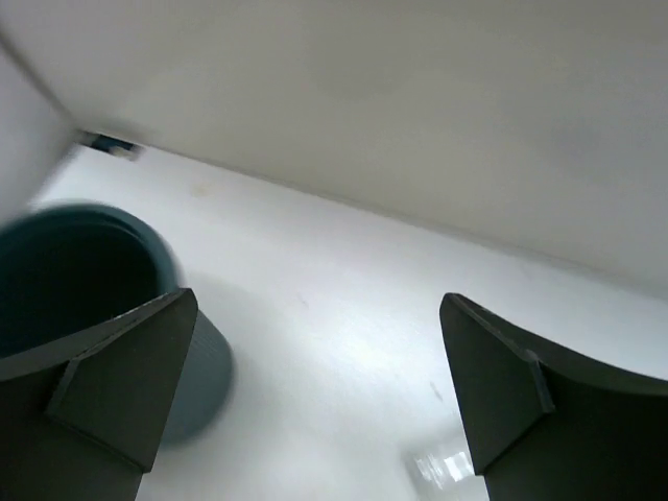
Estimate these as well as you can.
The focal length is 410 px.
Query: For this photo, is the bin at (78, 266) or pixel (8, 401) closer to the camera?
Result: Pixel (8, 401), by the look of it.
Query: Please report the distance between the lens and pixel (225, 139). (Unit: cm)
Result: Pixel (225, 139) sits about 60.3 cm away.
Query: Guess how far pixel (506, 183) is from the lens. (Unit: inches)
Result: 17.9 in, roughly.
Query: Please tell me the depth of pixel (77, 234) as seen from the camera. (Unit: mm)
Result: It's roughly 401 mm from the lens.
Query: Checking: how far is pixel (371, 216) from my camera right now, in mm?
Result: That's 610 mm.
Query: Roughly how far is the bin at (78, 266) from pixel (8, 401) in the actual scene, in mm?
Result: About 433 mm, straight-line.
